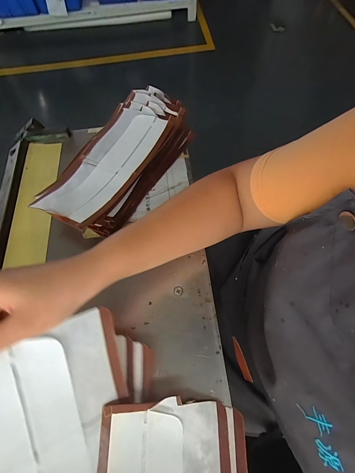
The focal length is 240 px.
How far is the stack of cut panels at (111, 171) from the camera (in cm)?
37.3
